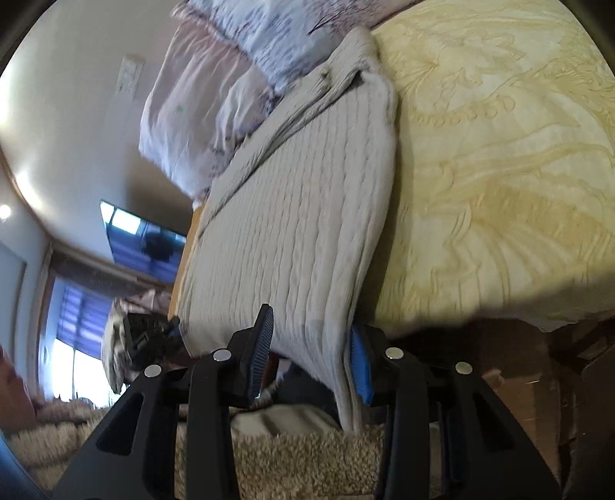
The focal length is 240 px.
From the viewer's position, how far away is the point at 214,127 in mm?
494

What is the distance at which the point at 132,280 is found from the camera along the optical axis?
2.292 metres

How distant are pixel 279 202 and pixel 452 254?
17.5cm

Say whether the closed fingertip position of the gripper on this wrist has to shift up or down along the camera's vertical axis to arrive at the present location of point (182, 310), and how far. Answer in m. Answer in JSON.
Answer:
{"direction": "down", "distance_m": 0.084}

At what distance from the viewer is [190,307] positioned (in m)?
0.385

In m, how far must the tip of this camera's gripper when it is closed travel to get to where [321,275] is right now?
0.024

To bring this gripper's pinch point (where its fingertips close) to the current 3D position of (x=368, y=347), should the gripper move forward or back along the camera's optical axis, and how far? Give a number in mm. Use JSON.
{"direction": "back", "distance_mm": 50}

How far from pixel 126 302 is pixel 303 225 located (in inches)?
38.32

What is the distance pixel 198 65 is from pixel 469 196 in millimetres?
567

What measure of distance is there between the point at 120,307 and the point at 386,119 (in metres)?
1.042

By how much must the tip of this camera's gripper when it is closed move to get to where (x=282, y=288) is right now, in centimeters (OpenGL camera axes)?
(-1.9, 0.8, -4.1)

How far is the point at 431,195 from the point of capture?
0.345 ft

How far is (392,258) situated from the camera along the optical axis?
0.114m

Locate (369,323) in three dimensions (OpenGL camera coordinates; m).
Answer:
(0.032, -0.037, -0.112)

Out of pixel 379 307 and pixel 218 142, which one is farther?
pixel 218 142

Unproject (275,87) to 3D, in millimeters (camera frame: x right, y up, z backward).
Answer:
(-65, 326, -392)

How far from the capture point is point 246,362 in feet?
0.241

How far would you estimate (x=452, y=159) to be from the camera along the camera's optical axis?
0.100 meters

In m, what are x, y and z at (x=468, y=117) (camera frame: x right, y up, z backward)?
(0.091, 0.074, -0.095)

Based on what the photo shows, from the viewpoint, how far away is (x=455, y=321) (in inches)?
3.20

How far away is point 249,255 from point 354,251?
14.5cm

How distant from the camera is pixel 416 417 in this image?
4.5 centimetres

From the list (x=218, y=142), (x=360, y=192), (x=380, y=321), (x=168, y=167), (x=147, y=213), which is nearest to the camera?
(x=380, y=321)

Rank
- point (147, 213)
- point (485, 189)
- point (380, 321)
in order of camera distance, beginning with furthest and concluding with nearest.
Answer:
point (147, 213), point (380, 321), point (485, 189)

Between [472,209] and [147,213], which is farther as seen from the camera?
[147,213]

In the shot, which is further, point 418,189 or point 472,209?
point 418,189

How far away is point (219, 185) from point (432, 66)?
0.503m
